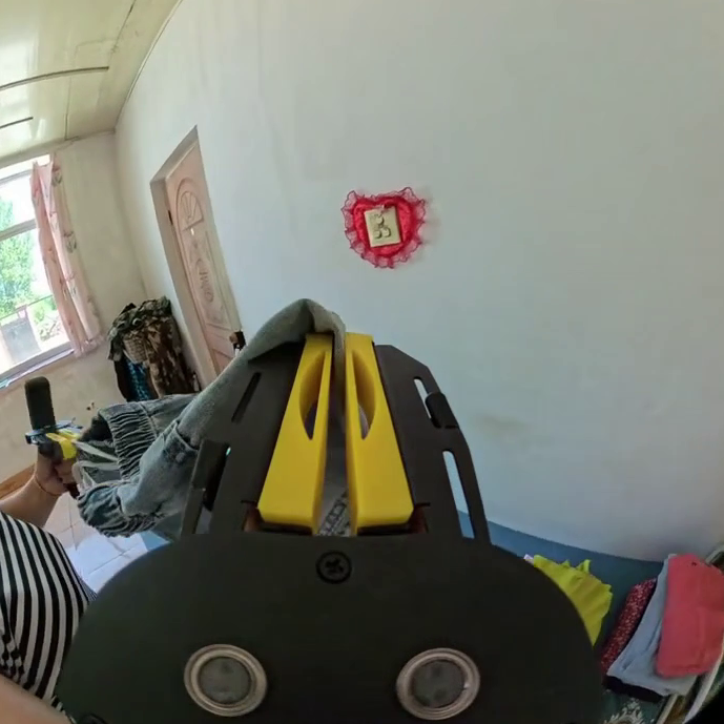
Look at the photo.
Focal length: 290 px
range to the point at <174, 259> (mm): 2181
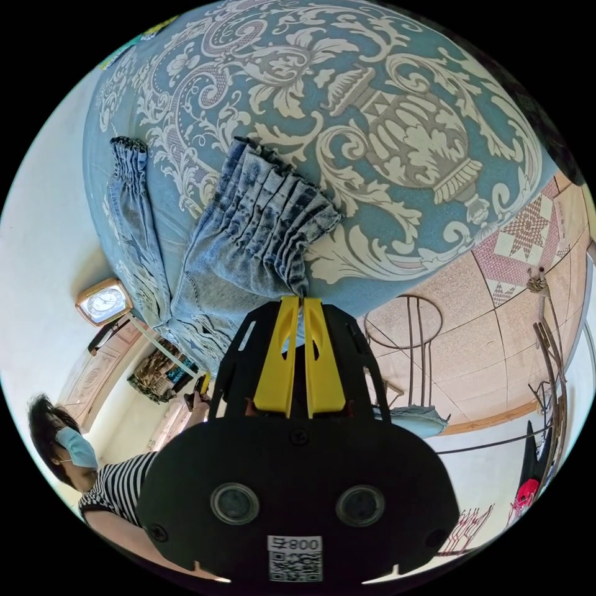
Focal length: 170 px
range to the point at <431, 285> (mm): 709
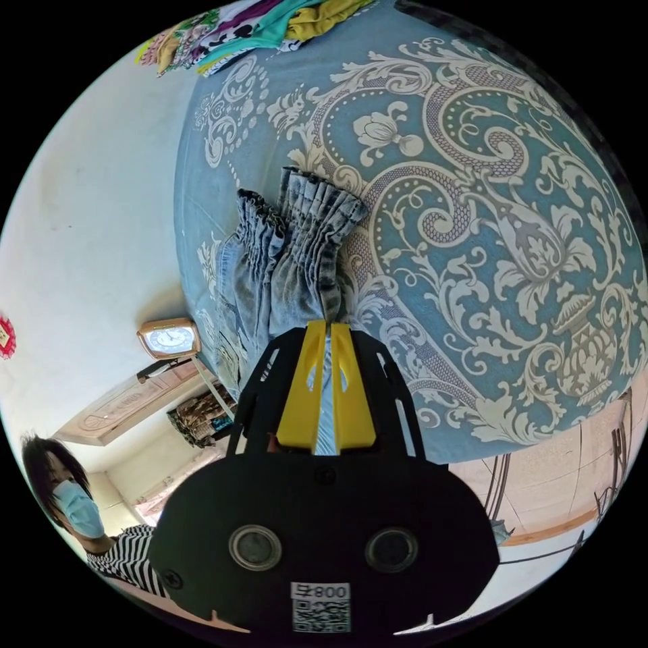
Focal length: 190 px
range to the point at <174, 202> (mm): 369
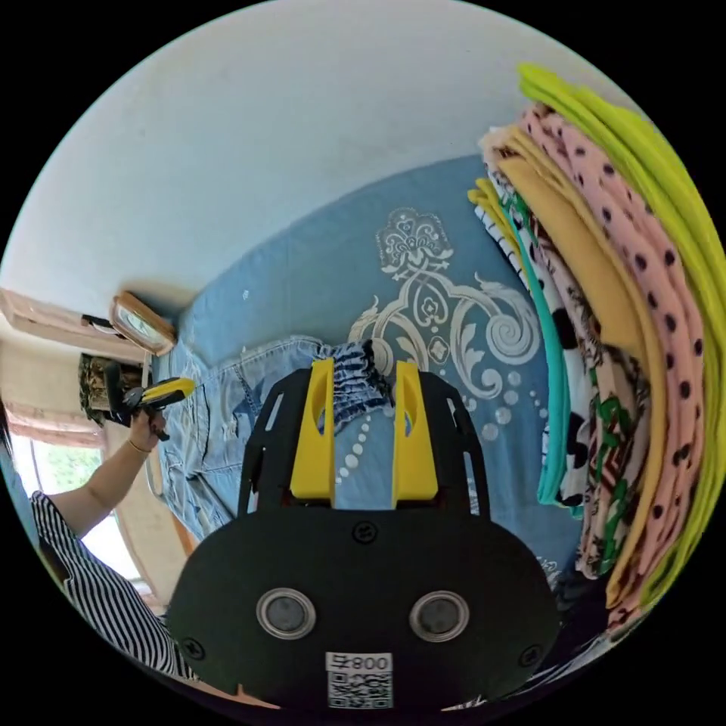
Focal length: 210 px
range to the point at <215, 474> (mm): 415
